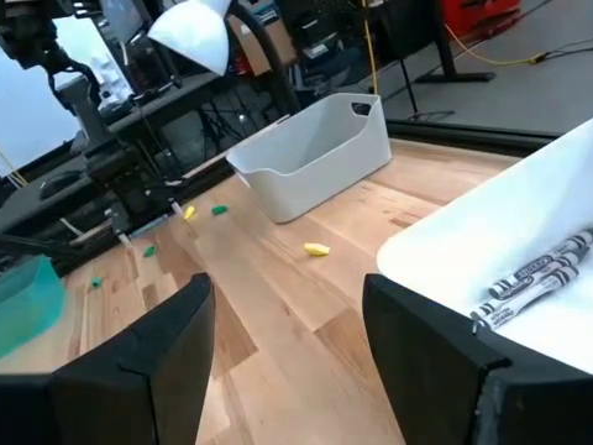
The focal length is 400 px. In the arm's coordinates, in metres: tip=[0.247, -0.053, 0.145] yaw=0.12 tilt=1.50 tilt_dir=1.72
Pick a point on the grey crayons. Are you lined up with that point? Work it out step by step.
Grey crayons: at (546, 275)
Spot straight below the gripper: below the picture
Gap right in the picture ≈ 0.128 m
Gap up in the picture ≈ 0.128 m
Picture right, in the arm's axes = (cos(yaw), sin(yaw)) = (cos(0.12), sin(0.12)) = (0.993, 0.120)
Picture up, in the arm's axes = (-sin(yaw), cos(yaw)) = (-0.120, 0.993)
Move = gap right * picture right + gap up * picture up = 0.128 * (0.993, 0.120) + 0.128 * (-0.120, 0.993) = (0.112, 0.142) m
New position = tip + move = (0.247, -0.053) + (0.112, 0.142) = (0.359, 0.089) m
Length of the move = sqrt(0.112^2 + 0.142^2) = 0.181 m
Lined up (within 0.02 m)? 0.181 >= 0.02, so no
